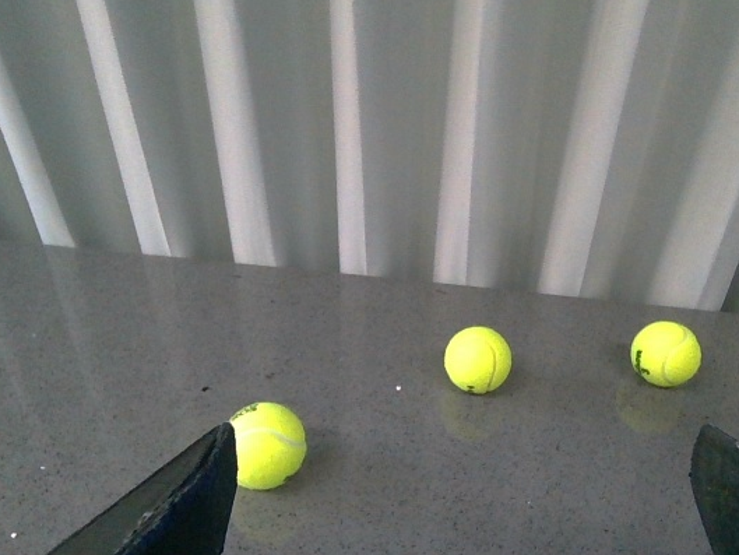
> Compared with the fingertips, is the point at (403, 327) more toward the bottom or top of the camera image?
top
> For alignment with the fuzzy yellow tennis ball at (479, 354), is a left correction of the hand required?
no
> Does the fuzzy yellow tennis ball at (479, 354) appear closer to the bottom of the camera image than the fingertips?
no
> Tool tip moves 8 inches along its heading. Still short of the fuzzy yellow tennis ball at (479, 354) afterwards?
yes
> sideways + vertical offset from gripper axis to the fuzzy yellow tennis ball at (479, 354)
right 2.4 inches; down 8.6 inches
